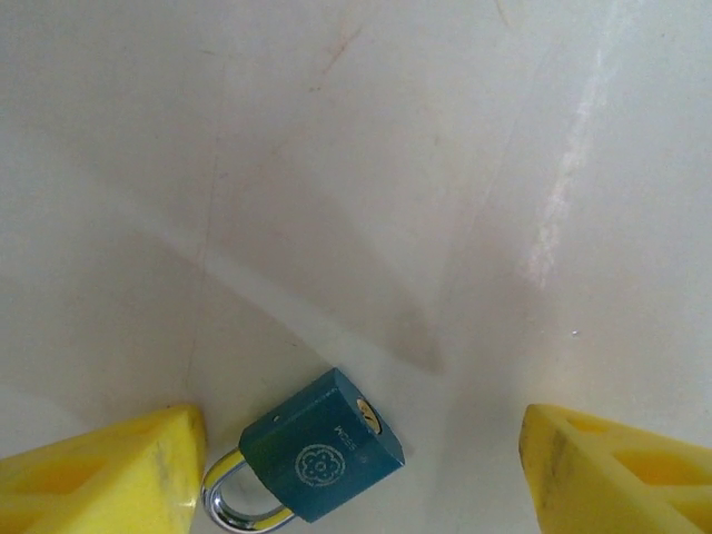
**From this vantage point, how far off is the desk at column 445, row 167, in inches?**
Around 3.2 inches.

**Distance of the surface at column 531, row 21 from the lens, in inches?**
2.9 inches, roughly.

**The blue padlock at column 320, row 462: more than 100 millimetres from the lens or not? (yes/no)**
no

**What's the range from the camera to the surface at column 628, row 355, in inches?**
I'd estimate 3.7 inches.

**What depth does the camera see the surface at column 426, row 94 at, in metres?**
The surface at column 426, row 94 sits about 0.077 metres away.

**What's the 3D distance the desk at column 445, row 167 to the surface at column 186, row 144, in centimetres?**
approx 4.7 centimetres

